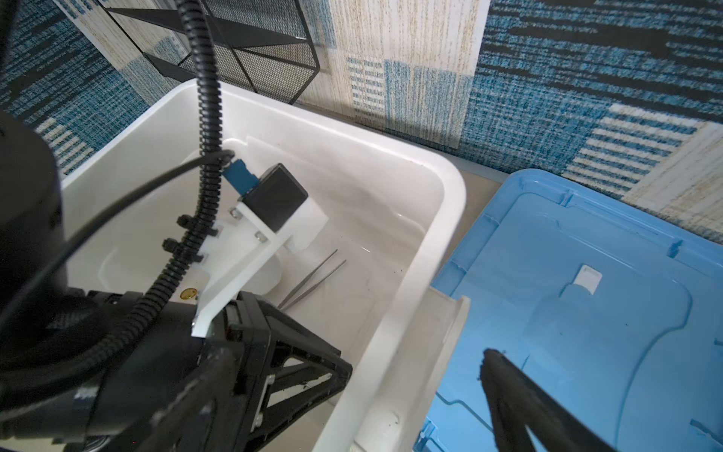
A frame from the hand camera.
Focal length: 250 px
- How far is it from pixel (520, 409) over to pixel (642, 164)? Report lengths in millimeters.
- Approximately 359 mm.
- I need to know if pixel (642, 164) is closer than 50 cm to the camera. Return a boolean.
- True
